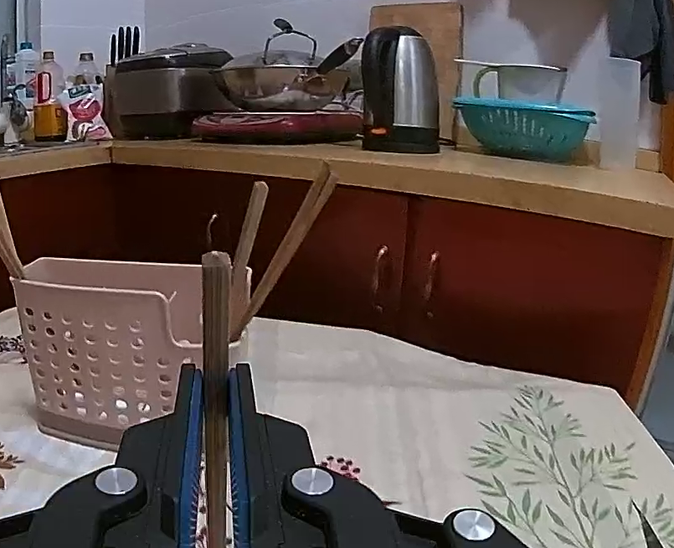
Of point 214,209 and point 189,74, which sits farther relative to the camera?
point 189,74

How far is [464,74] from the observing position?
3.327 ft

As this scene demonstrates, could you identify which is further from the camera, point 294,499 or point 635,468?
point 635,468

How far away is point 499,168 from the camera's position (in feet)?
2.503

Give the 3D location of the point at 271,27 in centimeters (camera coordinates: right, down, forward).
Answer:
(-16.8, -73.5, 141.5)

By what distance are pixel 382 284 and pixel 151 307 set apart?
1.614 ft

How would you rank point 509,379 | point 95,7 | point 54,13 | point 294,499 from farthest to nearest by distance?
point 95,7
point 54,13
point 509,379
point 294,499

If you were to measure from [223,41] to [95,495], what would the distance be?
1.675 meters

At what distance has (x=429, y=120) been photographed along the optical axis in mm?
897

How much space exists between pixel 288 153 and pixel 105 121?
0.723m

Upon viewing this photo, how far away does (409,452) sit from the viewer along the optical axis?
1.365ft

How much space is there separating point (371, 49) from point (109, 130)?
31.89 inches

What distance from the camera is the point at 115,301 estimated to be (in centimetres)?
33.7

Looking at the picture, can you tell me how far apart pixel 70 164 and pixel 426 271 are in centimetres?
76.4

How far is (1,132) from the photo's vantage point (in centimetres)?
121.3

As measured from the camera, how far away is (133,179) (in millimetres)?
1056

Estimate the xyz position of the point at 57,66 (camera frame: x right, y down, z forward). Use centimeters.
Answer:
(-78.3, -60.7, 124.5)

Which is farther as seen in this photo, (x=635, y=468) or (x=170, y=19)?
(x=170, y=19)

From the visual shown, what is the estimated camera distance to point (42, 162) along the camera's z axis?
91.6 cm

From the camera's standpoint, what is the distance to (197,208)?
967 mm

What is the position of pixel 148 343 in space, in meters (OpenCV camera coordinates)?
(-0.133, 0.051, 0.350)

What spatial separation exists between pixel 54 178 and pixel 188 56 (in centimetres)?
45.2

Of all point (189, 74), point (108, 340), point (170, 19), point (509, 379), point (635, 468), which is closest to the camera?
point (108, 340)
